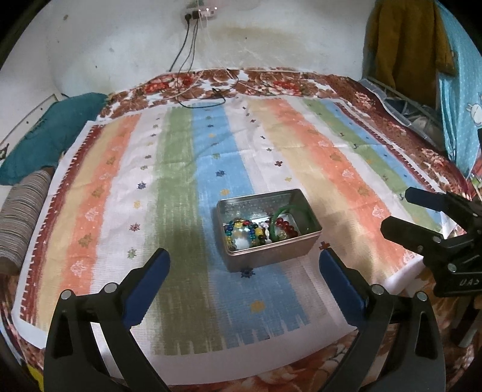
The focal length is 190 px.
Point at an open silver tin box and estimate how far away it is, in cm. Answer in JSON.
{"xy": [313, 224], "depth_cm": 26.4}
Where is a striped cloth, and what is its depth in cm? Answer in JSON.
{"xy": [301, 144], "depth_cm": 50.3}
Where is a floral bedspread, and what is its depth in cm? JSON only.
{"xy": [270, 81], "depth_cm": 82.9}
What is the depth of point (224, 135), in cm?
51.7
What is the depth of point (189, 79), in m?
0.806
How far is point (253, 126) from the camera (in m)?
0.550
